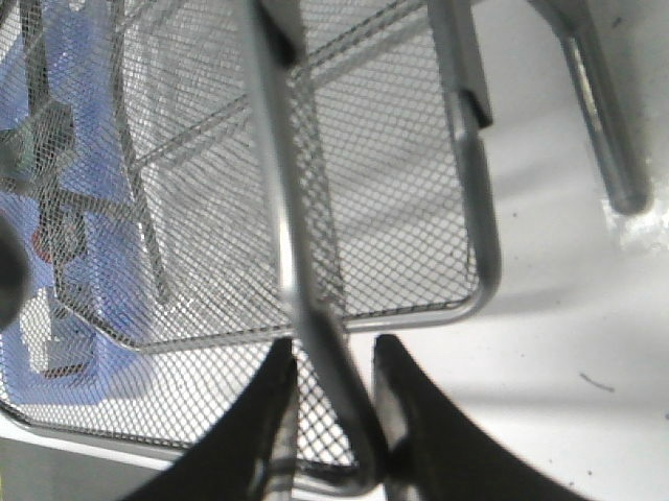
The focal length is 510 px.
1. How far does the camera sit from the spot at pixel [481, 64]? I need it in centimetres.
10.9 centimetres.
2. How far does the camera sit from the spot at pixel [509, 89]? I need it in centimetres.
17.6 centimetres.
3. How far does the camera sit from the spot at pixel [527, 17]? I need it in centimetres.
17.2 centimetres.
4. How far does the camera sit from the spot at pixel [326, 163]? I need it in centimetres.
22.8 centimetres.
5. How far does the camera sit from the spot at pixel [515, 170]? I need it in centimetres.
17.6 centimetres.
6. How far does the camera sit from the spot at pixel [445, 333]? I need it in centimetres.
19.6 centimetres.
